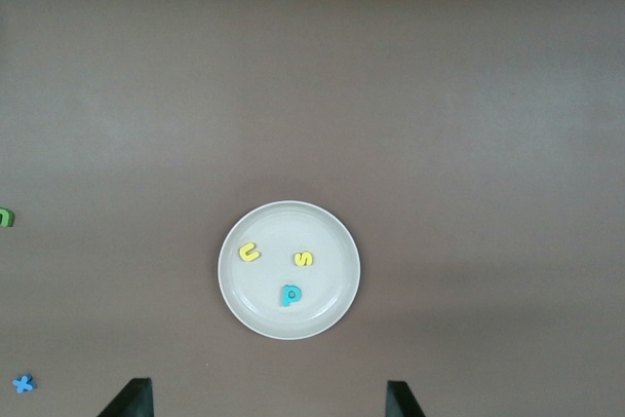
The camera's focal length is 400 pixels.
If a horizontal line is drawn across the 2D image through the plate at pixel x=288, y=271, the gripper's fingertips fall below it.
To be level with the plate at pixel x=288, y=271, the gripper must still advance 0.41 m.
